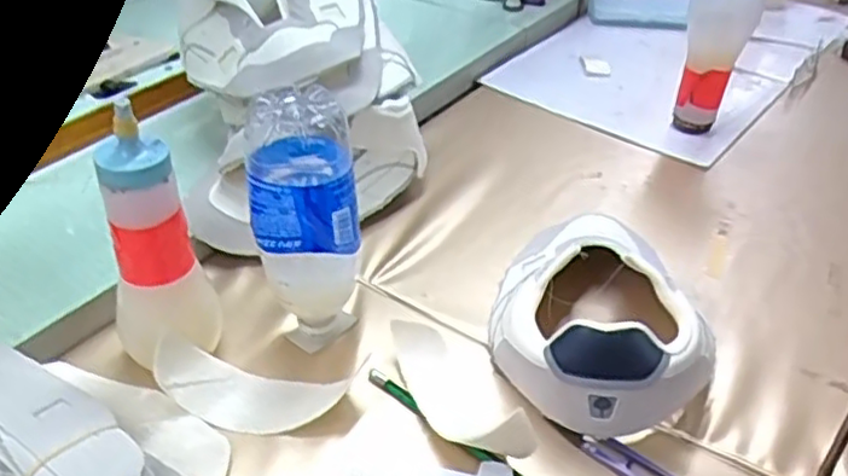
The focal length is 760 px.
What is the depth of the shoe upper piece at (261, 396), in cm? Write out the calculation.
Opposite edges: (153, 364), (351, 385)
Physical size ≈ 14.0 cm
Apparent size = √((351 − 153)² + (385 − 364)²) = 199 px
Depth = focal length × physical size ÷ apparent size = 760 × 14.0 ÷ 199 = 53.5 cm
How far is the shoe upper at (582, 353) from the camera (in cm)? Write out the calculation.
Opposite edges: (528, 242), (660, 422)
Physical size ≈ 17.2 cm
Apparent size = √((660 − 528)² + (422 − 242)²) = 223 px
Depth = focal length × physical size ÷ apparent size = 760 × 17.2 ÷ 223 = 58.6 cm
